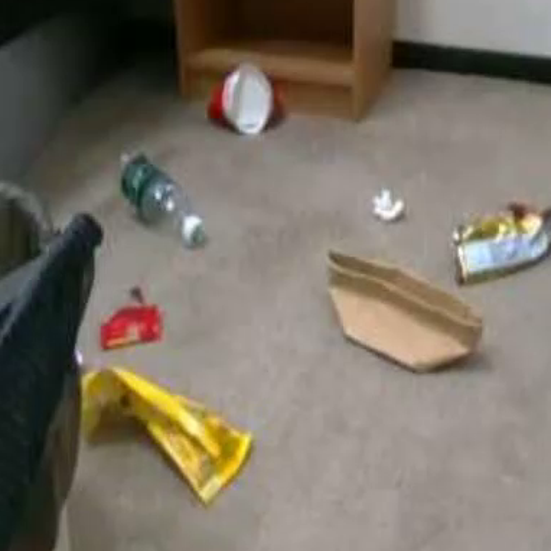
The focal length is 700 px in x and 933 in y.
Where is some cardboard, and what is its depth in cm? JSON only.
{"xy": [394, 313], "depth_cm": 84.5}
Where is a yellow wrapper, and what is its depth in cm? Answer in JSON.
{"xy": [206, 450], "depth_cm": 67.5}
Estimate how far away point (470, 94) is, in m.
1.485
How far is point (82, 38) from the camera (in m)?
1.443
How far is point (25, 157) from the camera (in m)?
1.187
